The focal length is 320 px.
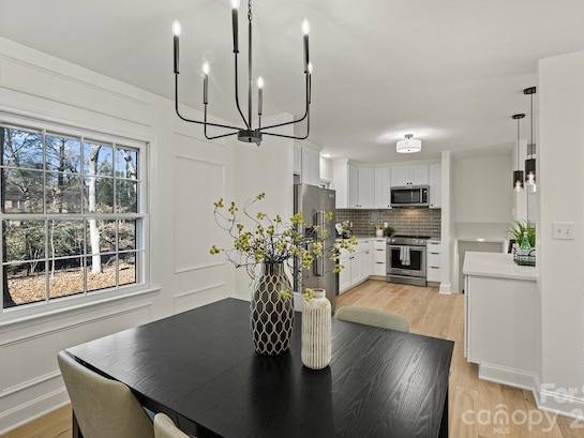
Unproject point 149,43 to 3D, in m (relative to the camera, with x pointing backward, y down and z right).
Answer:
(-2.03, -1.10, -0.88)

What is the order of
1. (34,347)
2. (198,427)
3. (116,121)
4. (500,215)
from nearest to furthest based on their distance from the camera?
(198,427) < (34,347) < (116,121) < (500,215)

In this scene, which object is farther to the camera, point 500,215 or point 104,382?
point 500,215

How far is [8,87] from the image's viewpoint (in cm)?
204

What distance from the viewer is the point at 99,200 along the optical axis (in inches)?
101

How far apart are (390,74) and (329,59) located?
1.75 ft

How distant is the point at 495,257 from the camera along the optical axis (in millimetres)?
3191

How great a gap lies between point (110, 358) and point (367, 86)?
249cm

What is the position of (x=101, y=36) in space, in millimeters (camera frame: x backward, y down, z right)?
(-1976, -1100, -1145)

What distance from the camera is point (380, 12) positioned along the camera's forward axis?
5.39 ft

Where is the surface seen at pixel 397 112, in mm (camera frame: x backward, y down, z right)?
(-3240, -1104, 1099)

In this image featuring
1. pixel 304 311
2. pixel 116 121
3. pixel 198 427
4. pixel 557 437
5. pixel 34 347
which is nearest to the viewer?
pixel 198 427

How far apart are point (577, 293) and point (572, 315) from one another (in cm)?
14

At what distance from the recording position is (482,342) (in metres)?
2.50

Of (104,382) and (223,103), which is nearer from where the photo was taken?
(104,382)

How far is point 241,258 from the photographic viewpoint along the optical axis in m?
3.63

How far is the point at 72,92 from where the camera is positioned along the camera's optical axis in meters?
2.33

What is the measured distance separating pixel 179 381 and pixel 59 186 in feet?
6.12

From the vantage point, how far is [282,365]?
4.22 ft

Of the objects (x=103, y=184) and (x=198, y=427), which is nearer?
(x=198, y=427)

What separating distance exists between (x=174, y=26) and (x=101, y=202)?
1781 millimetres

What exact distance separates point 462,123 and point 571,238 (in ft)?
6.54

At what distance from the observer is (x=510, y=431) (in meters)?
1.91
